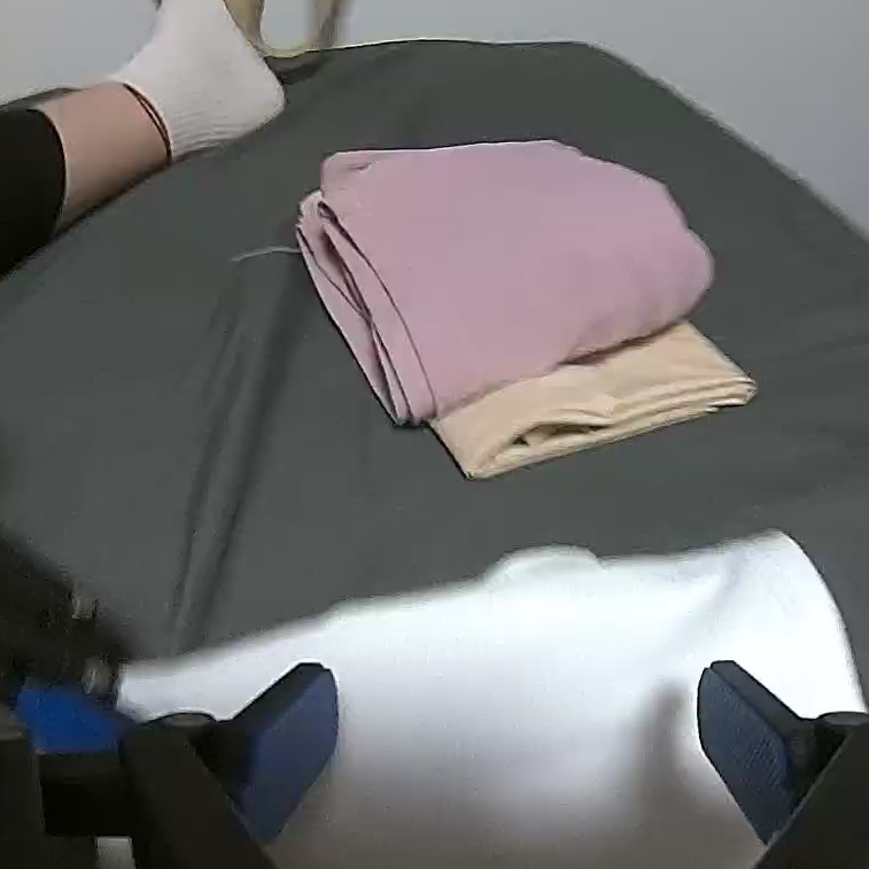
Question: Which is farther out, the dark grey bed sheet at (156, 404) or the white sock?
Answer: It would be the white sock.

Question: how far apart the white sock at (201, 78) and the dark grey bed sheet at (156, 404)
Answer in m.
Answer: The distance is about 0.288 meters.

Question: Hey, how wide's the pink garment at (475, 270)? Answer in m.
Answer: Best guess: 0.158 meters.

